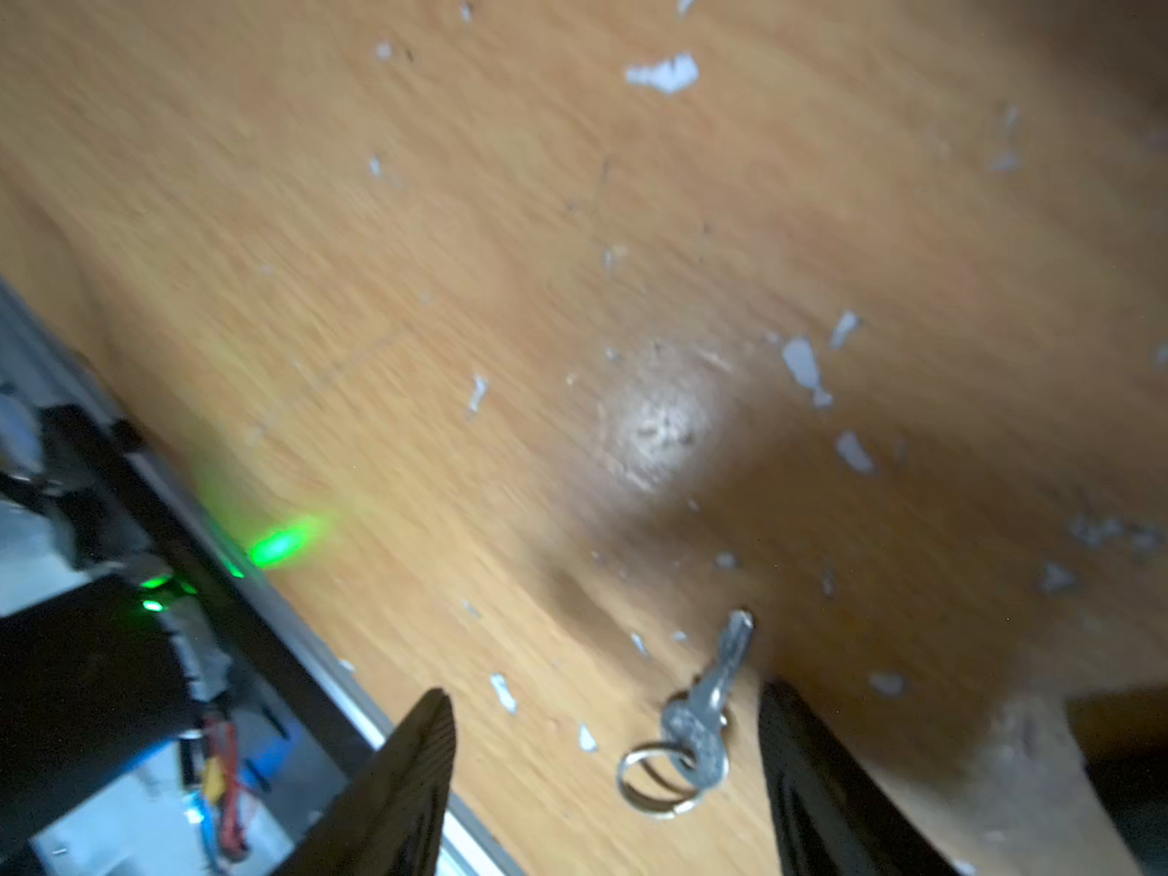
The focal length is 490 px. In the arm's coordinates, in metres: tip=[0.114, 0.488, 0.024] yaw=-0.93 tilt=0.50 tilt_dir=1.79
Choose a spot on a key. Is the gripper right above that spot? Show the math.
Key: at (691, 722)
Where the gripper would land: (632, 652)
Gap right in the image ≈ 0.014 m
Gap up in the image ≈ -0.012 m
Image right, in the arm's axes = (cos(yaw), sin(yaw)) = (cos(-0.93), sin(-0.93)) = (0.598, -0.802)
Image up, in the arm's axes = (-sin(yaw), cos(yaw)) = (0.802, 0.598)
Move = gap right · image right + gap up · image up = 0.014 · (0.598, -0.802) + (-0.012) · (0.802, 0.598) = (-0.001, -0.018) m
New position = tip + move = (0.114, 0.488) + (-0.001, -0.018) = (0.113, 0.470) m
Distance to move = √((-0.001)² + (-0.018)²) = 0.018 m
Lined up (within 0.02 m)? 0.018 < 0.02, so yes
